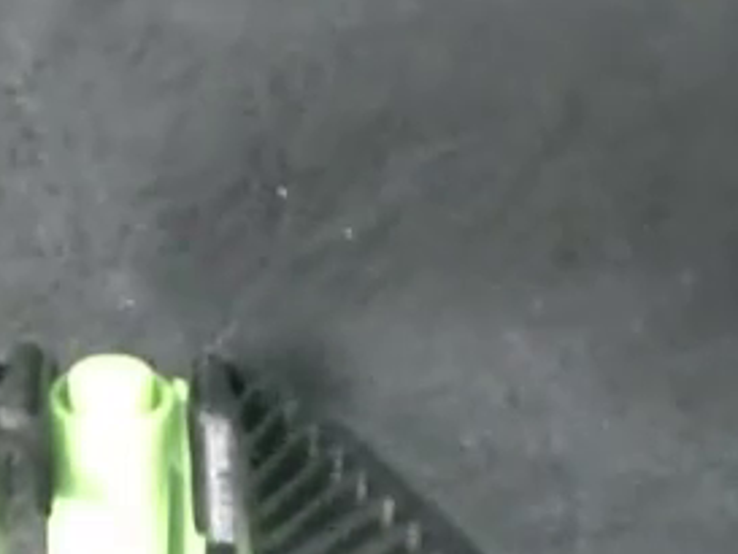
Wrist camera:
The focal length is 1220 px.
- Give me the depth of the surface at (512,298).
(a) 13.9 cm
(b) 6.5 cm
- (a)
- Is it the case that the surface at (487,306) lies farther from the camera than the surface at (95,452)?
(a) Yes
(b) No
- (a)
- How far is the surface at (558,41) from me, looking through this camera?
(a) 32.3 cm
(b) 51.7 cm
(c) 20.2 cm
(d) 12.6 cm
- (d)
- At what distance from the camera does the surface at (582,536) appear?
(a) 15.6 cm
(b) 8.1 cm
(c) 30.0 cm
- (a)
- What's the 3D distance the surface at (582,536) to the surface at (558,41)?
(a) 6.3 cm
(b) 4.1 cm
(c) 2.7 cm
- (a)
